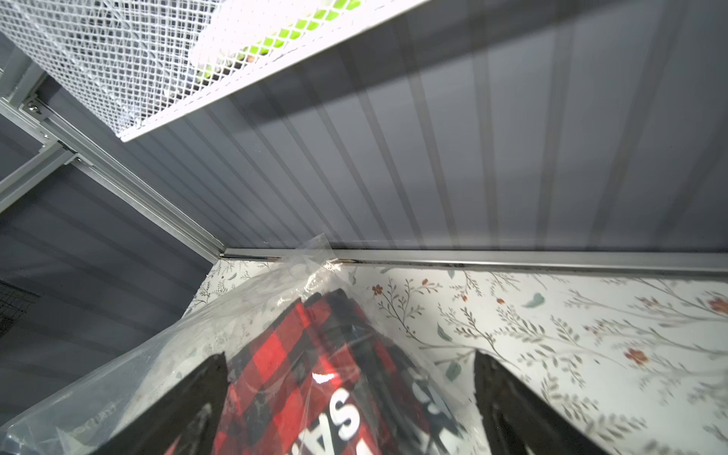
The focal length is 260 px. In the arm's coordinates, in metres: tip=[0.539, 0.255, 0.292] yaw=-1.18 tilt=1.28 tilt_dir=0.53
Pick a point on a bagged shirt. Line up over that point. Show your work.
Bagged shirt: at (300, 374)
Going straight down, the gripper lands at: (450, 446)
Gap right in the image ≈ -0.134 m
Gap up in the image ≈ 0.054 m
Image right, in the arm's axes = (cos(yaw), sin(yaw)) = (cos(-1.18), sin(-1.18)) = (0.381, -0.925)
Image up, in the arm's axes = (-sin(yaw), cos(yaw)) = (0.925, 0.381)
Move = gap right × image right + gap up × image up = -0.134 × (0.381, -0.925) + 0.054 × (0.925, 0.381) = (-0.001, 0.145) m
New position = tip + move = (0.539, 0.255) + (-0.001, 0.145) = (0.538, 0.400) m
Length of the move = √((-0.001)² + 0.145²) = 0.145 m
Lined up before moving (within 0.02 m)? 0.145 ≥ 0.02, so no
